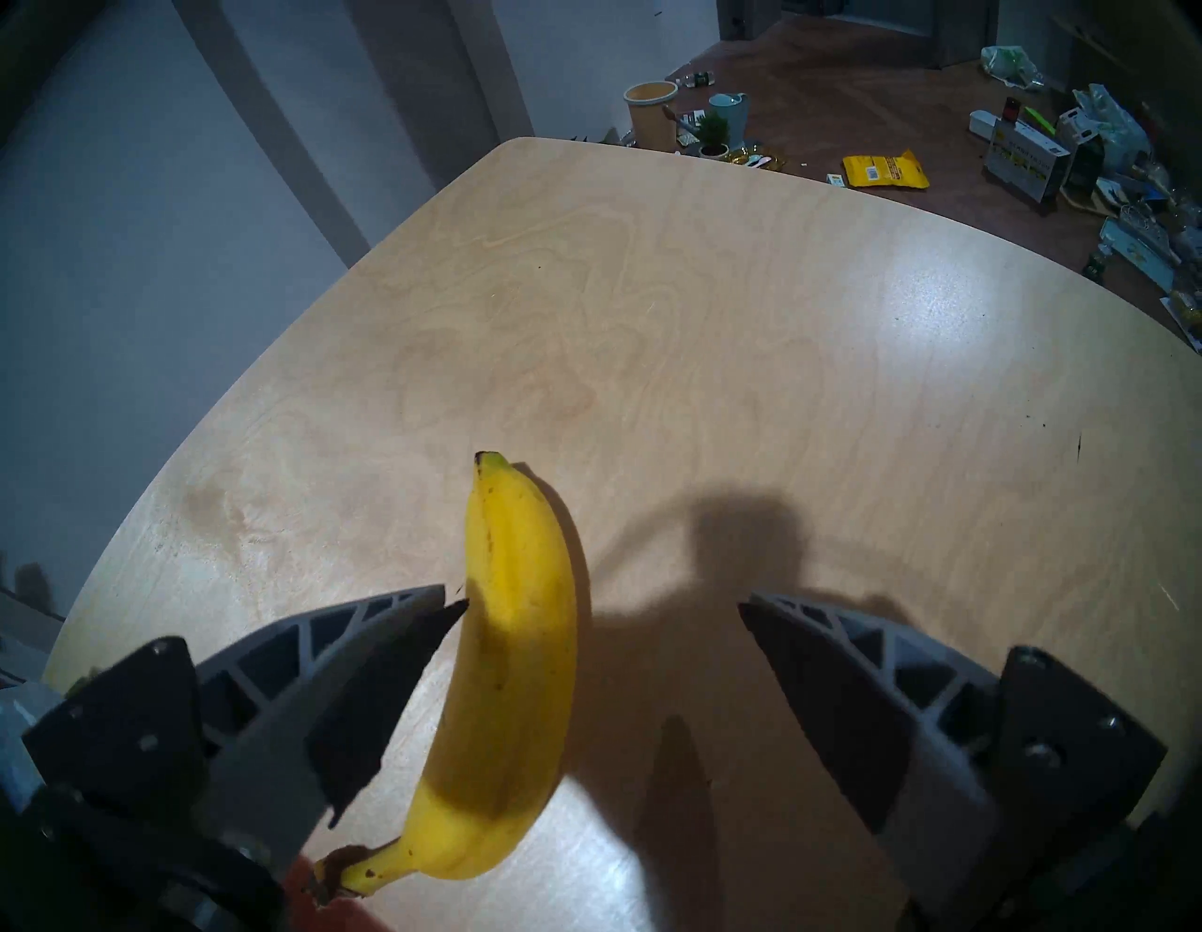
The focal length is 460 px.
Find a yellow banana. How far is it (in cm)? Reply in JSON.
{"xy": [514, 684], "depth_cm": 11.6}
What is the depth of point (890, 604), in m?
0.134
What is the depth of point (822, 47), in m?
2.111
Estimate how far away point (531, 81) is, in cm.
130.4
